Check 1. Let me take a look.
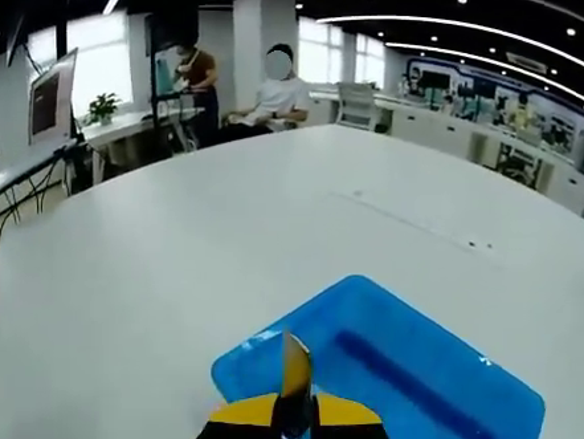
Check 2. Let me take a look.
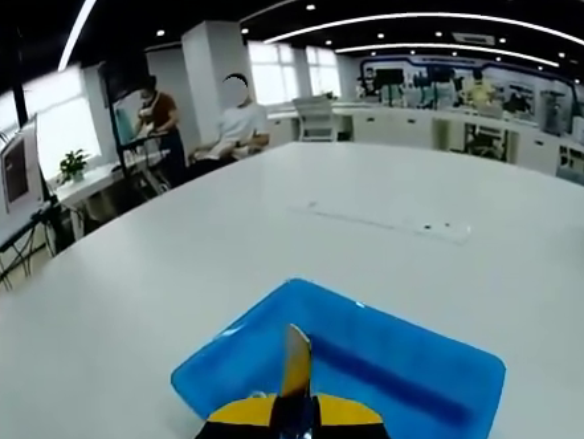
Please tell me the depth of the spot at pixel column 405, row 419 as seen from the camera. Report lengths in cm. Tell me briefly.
14 centimetres or so.

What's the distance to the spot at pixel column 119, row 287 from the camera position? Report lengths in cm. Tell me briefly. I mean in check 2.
34 centimetres.

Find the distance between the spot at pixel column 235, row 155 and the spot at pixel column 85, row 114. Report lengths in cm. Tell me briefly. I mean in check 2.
Around 296 centimetres, point to point.

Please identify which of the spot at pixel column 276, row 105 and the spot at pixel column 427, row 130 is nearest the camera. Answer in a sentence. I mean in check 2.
The spot at pixel column 427, row 130 is the nearer one.

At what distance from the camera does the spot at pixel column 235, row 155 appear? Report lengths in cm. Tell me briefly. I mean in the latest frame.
Roughly 203 centimetres from the viewpoint.

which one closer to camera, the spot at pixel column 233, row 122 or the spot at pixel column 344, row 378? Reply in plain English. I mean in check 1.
The spot at pixel column 344, row 378, by the look of it.

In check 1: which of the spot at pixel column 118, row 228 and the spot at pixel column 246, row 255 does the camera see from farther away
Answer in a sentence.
The spot at pixel column 118, row 228 is farther.

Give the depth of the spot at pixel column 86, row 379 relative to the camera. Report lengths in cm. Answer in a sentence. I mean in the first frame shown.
It's 15 centimetres away.

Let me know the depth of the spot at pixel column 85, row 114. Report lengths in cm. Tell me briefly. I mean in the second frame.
Roughly 304 centimetres.

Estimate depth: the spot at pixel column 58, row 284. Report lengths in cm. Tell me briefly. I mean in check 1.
25 centimetres from the camera.

